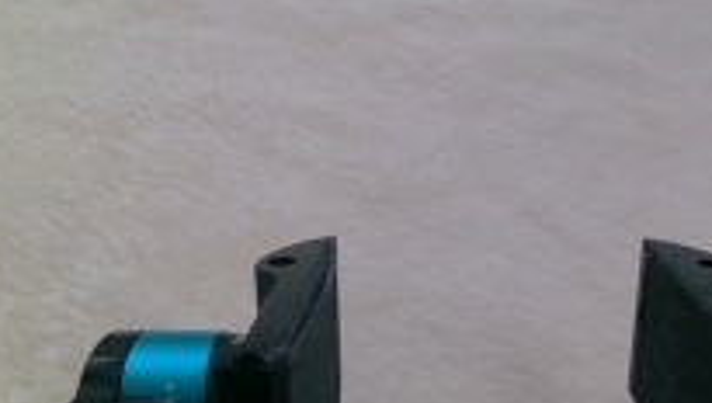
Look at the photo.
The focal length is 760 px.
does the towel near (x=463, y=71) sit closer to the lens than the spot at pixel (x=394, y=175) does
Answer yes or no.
No
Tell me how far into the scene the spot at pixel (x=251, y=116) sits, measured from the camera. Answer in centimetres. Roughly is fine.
It's about 24 centimetres away.
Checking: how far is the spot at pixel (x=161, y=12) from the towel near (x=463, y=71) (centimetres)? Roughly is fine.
11 centimetres
